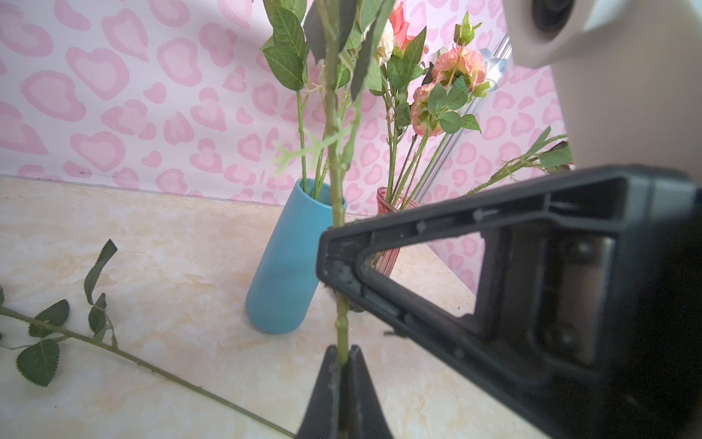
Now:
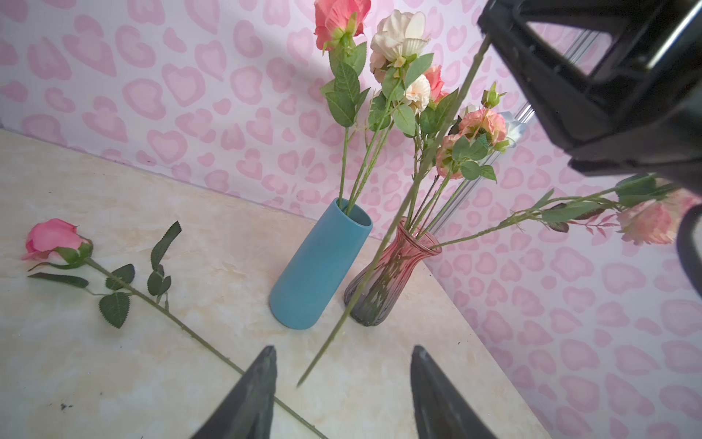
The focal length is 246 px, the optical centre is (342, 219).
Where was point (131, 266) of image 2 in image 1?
[64, 302]
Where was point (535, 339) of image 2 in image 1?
hidden
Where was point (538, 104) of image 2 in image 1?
moved
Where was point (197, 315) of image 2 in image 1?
[158, 344]
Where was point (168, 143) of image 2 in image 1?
[99, 147]
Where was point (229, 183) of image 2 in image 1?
[186, 183]
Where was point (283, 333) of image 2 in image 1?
[266, 341]
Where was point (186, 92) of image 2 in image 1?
[105, 81]
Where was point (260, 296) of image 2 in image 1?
[235, 304]
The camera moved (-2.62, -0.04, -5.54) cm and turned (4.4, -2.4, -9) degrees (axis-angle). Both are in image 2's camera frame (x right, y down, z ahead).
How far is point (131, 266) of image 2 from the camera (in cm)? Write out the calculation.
Same point in image 1: (64, 302)
Lens distortion: small
Corrected for the turn = (64, 302) rotated by (-4.4, 2.4, 9) degrees = (70, 276)
Shift in x = 70 - 131 = -61 px
Pixels from centre = 70 - 342 = -272 px
Depth = (focal length * move right - pixels from centre * move ahead) / shift = (246 * (-2.62) - (-272) * (-5.54)) / (-61) = (-644.52 - 1506.88) / (-61) = -2151.4 / (-61) = 35.3 cm
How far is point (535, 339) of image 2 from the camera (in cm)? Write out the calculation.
Same point in image 1: hidden, so can't triangulate
Depth: about 68.9 cm
